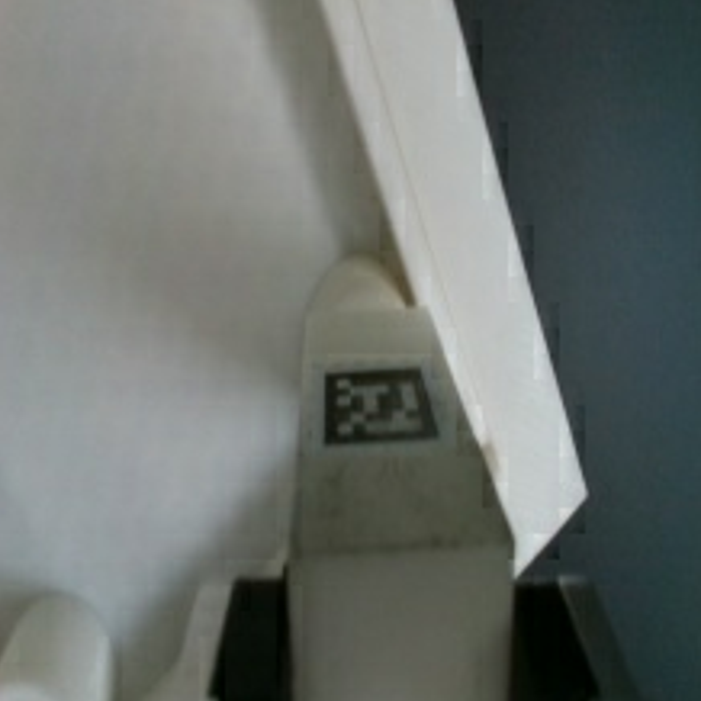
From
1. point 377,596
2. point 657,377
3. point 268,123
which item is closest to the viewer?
point 377,596

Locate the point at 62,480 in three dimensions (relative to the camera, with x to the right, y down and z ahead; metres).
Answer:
(-0.086, 0.022, 0.154)

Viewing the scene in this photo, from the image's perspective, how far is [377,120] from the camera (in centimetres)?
12.1

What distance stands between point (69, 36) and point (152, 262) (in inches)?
1.52

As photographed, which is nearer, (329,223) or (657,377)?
(329,223)

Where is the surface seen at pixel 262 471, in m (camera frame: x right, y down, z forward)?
(-0.028, 0.021, 0.159)

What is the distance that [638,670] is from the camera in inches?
7.48

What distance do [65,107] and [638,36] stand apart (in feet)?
0.543

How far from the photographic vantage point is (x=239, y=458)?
15.8 centimetres

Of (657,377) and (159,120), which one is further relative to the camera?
(657,377)

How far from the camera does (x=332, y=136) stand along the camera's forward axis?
14.6 centimetres

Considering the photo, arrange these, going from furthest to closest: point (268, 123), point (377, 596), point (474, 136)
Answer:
point (268, 123) > point (474, 136) > point (377, 596)

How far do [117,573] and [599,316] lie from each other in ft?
0.527

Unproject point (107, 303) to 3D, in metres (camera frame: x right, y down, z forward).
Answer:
(-0.070, -0.008, 0.147)

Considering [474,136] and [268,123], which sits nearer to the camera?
[474,136]

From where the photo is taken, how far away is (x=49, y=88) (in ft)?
0.451

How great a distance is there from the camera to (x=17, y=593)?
0.158 meters

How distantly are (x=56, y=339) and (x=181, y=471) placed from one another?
4.1 centimetres

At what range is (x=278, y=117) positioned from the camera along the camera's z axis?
0.144m

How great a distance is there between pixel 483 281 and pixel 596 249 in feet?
0.185

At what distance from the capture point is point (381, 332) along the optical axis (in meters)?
0.101

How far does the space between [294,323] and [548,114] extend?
0.085 m

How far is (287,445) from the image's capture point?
15.8 cm
